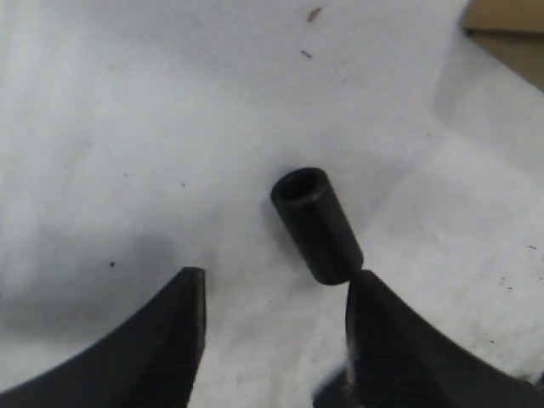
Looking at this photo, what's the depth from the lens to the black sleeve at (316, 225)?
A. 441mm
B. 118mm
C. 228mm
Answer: B
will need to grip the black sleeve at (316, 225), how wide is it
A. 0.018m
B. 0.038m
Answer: A
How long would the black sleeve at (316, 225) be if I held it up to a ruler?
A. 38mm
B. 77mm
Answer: A
